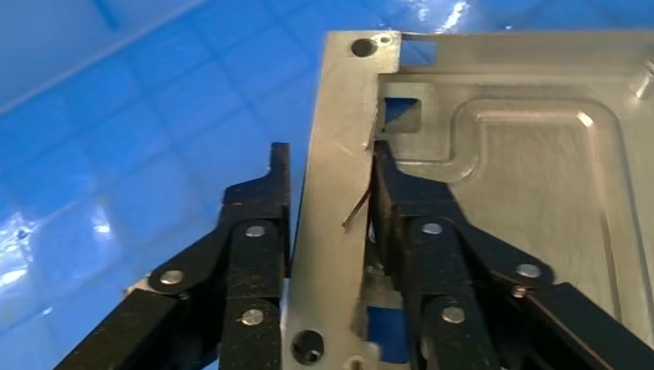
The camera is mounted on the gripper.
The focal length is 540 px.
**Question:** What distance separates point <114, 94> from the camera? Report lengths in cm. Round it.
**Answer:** 29 cm

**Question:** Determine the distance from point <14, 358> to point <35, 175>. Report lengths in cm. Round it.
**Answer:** 9 cm

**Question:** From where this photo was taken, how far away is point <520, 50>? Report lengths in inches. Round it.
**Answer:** 8 in

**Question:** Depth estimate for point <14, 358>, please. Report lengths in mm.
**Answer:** 222 mm

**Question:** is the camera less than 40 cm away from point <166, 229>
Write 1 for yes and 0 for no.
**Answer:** 1

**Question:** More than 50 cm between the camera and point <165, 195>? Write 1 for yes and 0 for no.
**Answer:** 0

